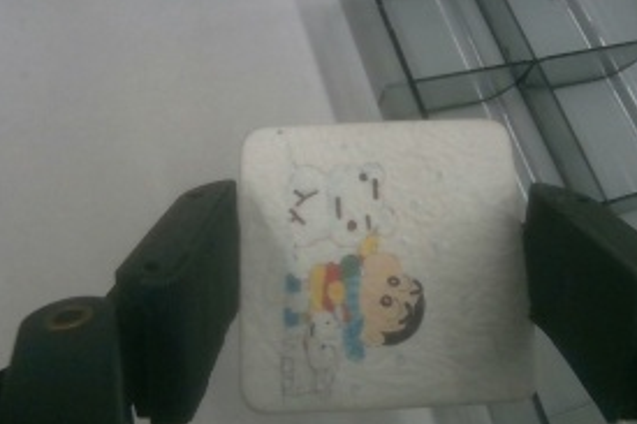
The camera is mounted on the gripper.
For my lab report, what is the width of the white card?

51 mm

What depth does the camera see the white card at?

88 mm

